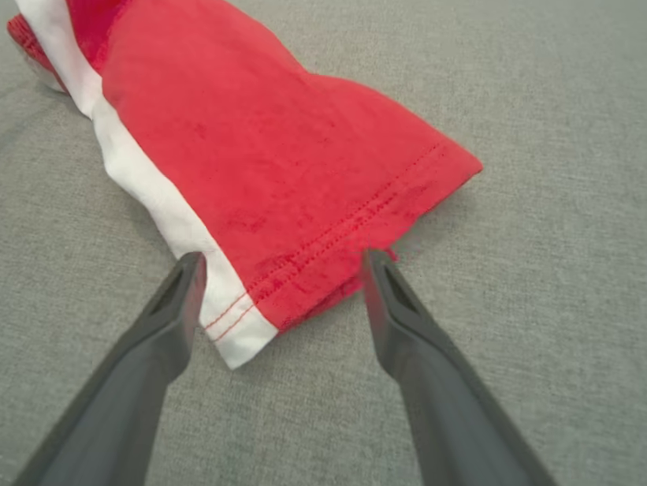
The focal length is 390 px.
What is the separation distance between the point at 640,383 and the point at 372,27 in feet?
0.82

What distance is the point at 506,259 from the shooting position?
0.16 metres

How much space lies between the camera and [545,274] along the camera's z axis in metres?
0.16

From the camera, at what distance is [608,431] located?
0.431 ft

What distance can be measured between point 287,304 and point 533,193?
12.2 cm

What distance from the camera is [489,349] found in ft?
0.47

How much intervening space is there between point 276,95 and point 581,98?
17.3 cm

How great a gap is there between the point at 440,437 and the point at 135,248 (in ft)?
0.47

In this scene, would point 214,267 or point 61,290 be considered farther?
point 61,290

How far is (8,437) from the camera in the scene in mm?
128

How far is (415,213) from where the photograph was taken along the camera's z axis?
0.490ft

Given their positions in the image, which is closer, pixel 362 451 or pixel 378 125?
pixel 362 451

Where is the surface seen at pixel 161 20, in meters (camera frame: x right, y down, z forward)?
(-0.086, -0.120, 0.195)

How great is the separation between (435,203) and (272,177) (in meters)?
0.06

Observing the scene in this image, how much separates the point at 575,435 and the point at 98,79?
26.9 cm

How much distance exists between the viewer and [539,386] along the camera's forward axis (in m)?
0.14

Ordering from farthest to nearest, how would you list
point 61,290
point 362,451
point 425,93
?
1. point 425,93
2. point 61,290
3. point 362,451

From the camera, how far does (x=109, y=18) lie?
213 millimetres

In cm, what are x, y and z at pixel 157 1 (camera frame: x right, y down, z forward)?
(-9.3, -13.6, 20.4)

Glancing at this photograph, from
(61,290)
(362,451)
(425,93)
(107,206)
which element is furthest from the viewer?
(425,93)

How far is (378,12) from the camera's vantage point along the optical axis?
0.980ft

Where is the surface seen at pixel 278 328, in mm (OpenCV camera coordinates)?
(-15, 29, 130)

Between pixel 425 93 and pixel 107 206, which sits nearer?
pixel 107 206
